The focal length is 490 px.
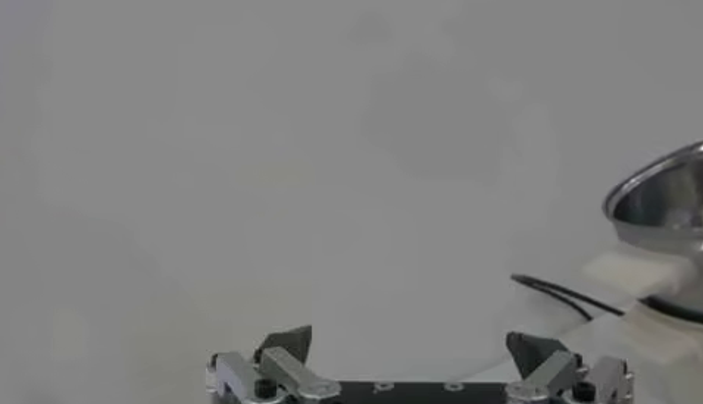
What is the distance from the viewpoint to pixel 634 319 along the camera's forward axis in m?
0.384

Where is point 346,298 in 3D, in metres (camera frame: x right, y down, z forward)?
(-0.006, 0.125, 0.619)

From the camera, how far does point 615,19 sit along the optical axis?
63.7 centimetres

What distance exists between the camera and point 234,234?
59.2 cm

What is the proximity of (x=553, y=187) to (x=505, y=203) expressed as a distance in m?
0.073

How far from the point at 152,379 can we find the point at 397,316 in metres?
0.310

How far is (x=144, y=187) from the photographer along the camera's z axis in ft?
1.880

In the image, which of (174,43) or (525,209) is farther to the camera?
(525,209)

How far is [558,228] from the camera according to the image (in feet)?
2.140

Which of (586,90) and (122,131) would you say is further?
(586,90)

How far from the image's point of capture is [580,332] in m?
0.688

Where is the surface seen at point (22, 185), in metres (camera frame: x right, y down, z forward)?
(-0.360, -0.017, 0.554)

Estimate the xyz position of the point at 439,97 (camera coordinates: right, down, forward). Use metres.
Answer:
(0.112, -0.132, 0.618)

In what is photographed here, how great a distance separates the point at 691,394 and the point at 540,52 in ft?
1.451

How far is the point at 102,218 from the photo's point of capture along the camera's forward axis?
56.8 centimetres

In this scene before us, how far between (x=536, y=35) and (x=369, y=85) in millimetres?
232

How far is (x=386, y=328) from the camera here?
0.630 metres

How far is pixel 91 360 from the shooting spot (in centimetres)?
57.3

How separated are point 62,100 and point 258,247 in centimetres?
26.5

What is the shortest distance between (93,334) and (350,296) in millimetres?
304

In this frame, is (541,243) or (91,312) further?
(541,243)
